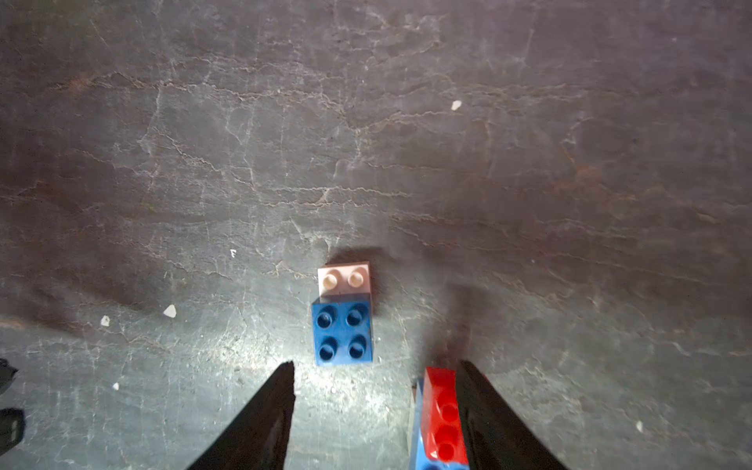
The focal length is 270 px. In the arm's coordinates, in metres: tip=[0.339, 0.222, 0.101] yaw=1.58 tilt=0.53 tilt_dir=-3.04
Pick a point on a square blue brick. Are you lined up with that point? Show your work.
Square blue brick: pixel (340, 314)
Spot straight below the gripper: (379, 317)
Error right in the image ≈ -0.020 m
Error up in the image ≈ 0.010 m
Image right, in the arm's axes = (cos(yaw), sin(yaw)) = (cos(1.58), sin(1.58)) = (-0.009, 1.000)
Image up, in the arm's axes = (-sin(yaw), cos(yaw)) = (-1.000, -0.009)
Move = error right × image right + error up × image up = -0.020 × (-0.009, 1.000) + 0.010 × (-1.000, -0.009) = (-0.010, -0.020) m
Target = tip + move = (0.339, 0.222) + (-0.010, -0.020) = (0.329, 0.202) m
Distance to move = √((-0.010)² + (-0.020)²) = 0.022 m
Lined up (within 0.02 m)? 0.022 ≥ 0.02, so no
